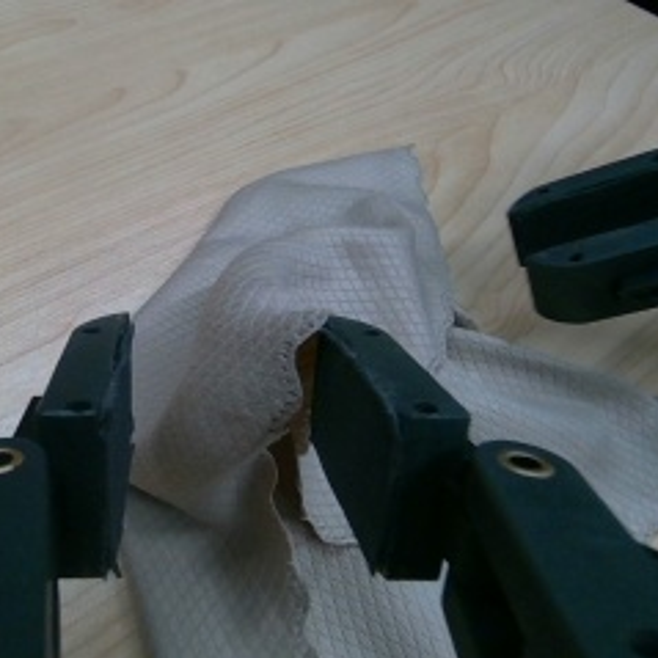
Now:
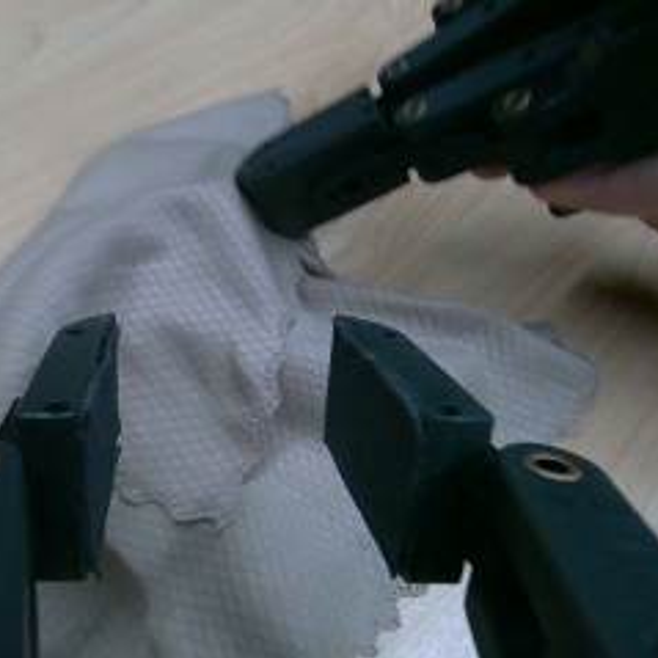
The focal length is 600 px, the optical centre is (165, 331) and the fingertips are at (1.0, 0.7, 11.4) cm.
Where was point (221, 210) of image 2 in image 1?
[383, 254]
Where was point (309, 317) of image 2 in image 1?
[452, 365]
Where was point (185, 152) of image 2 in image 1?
[334, 197]
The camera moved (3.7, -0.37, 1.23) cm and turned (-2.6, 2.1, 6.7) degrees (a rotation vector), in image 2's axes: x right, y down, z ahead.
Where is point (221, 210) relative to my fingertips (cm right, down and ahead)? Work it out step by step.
In image 1: (383, 254)
Lens distortion: small
With the camera's turn undone = (383, 254) rotated by (2.6, -2.1, -6.7) degrees = (348, 204)
Disparity in x = 348 - 221 = 127 px
Pixels from centre = 348 - 165 = 183 px
Depth = (focal length × move right - pixels from centre × move ahead) / disparity = (600 × 3.7 - 183 × 1.23) / 127 = (2220 - 225.09) / 127 = 1994.91 / 127 = 15.7 cm
Right of the camera = (x - centre x) × depth / focal length = (221 - 165) × 15.7 / 600 = 1.5 cm
Down from the camera = (y - centre y) × depth / focal length = (210 - 331) × 15.7 / 600 = -3.2 cm
From the fingertips = (right, down, depth) - fingertips = (1.5, -3.2, 15.7) - (1.0, 0.7, 11.4) = (0.5, -3.9, 4.3) cm
Would the fingertips close on that exact spot? no
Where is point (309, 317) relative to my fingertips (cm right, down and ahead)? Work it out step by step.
In image 1: (452, 365)
Lens distortion: small
With the camera's turn undone = (452, 365) rotated by (2.6, -2.1, -6.7) degrees = (426, 306)
Disparity in x = 426 - 309 = 117 px
Pixels from centre = 426 - 165 = 261 px
Depth = (focal length × move right - pixels from centre × move ahead) / disparity = (600 × 3.7 - 261 × 1.23) / 117 = (2220 - 321.03) / 117 = 1898.97 / 117 = 16.2 cm
Right of the camera = (x - centre x) × depth / focal length = (309 - 165) × 16.2 / 600 = 3.9 cm
Down from the camera = (y - centre y) × depth / focal length = (317 - 331) × 16.2 / 600 = -0.4 cm
From the fingertips = (right, down, depth) - fingertips = (3.9, -0.4, 16.2) - (1.0, 0.7, 11.4) = (2.9, -1.1, 4.8) cm
Would the fingertips close on that exact spot? no
